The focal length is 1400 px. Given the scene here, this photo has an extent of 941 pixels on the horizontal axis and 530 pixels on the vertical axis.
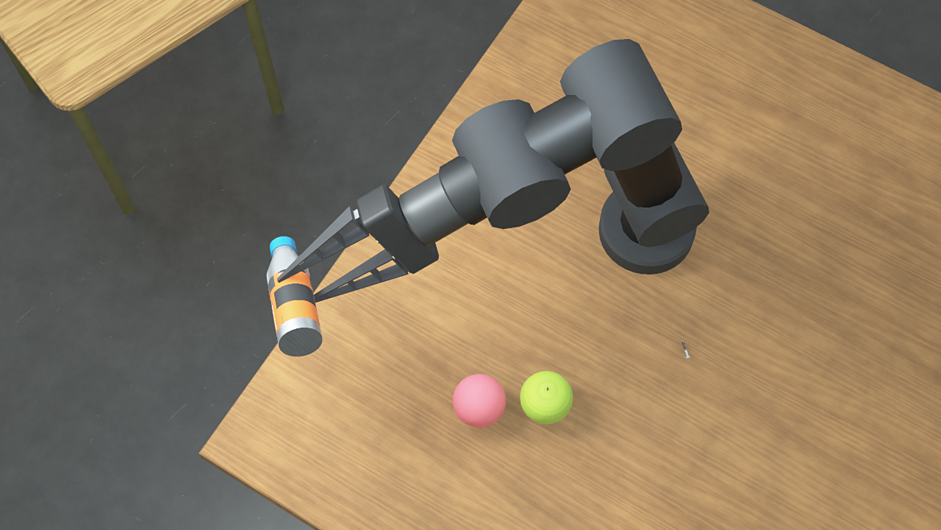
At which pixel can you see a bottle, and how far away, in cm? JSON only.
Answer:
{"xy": [292, 302], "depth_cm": 156.3}

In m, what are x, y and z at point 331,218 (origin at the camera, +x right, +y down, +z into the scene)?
(-0.287, -0.095, 2.906)

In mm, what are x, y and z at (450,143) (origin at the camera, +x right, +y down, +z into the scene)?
(-28, -168, 1939)

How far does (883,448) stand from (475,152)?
66.9 centimetres

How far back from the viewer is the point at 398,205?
60.83 inches

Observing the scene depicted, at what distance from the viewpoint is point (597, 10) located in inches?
79.67

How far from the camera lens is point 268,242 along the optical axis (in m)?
2.886

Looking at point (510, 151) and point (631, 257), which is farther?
point (631, 257)

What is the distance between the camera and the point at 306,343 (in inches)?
61.41

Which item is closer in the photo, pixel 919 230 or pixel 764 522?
pixel 764 522

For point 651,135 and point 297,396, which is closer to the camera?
point 651,135

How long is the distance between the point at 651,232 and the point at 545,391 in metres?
0.236

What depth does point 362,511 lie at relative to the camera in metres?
1.732

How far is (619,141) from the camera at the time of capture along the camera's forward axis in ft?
4.822

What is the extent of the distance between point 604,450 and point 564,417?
2.71 inches

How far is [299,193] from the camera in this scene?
2.930 metres

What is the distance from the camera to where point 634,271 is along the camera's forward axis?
1.850 meters

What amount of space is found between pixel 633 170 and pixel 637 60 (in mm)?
152
